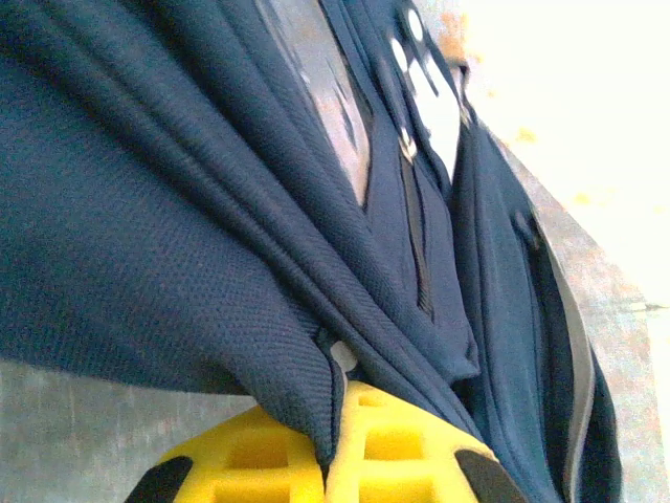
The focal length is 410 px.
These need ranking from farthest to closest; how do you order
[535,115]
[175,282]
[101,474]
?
[535,115]
[101,474]
[175,282]

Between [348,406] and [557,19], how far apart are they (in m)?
0.40

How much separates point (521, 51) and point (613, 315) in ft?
1.35

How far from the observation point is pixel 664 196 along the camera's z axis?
1.649 ft

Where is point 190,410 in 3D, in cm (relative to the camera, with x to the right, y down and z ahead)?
(-6.5, 7.3, 18.9)

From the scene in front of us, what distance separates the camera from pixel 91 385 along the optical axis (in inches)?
6.57

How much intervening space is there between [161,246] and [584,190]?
0.58 meters

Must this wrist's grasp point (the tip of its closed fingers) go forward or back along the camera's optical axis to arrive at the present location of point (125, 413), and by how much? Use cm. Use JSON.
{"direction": "forward", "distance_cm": 7.9}

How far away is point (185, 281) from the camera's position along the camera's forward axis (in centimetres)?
6.2

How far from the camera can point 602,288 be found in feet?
1.89

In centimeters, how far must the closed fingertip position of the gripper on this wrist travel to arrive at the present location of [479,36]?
38.8

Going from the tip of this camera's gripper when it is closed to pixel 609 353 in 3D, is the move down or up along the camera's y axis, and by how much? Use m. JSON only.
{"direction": "down", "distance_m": 0.099}

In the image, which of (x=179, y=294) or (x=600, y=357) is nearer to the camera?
(x=179, y=294)

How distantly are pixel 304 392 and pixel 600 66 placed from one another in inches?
17.47

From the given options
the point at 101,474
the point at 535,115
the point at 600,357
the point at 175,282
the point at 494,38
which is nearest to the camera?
the point at 175,282

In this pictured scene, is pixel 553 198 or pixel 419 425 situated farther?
pixel 553 198

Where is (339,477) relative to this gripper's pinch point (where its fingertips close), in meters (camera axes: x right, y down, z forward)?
(0.000, -0.003, -0.036)

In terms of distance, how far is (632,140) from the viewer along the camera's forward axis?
44.1cm

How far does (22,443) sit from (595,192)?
602 mm

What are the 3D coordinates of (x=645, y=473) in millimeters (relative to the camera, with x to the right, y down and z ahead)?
(407, 284, 528)

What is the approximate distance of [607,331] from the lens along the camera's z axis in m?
0.55

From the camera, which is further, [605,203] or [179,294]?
[605,203]

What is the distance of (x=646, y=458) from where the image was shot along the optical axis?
54.2cm

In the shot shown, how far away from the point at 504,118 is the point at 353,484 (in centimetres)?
47.0

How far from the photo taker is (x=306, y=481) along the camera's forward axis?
5.6 cm

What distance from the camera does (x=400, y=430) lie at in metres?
0.07

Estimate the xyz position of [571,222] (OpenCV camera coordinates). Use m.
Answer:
(0.326, -0.040, 0.553)
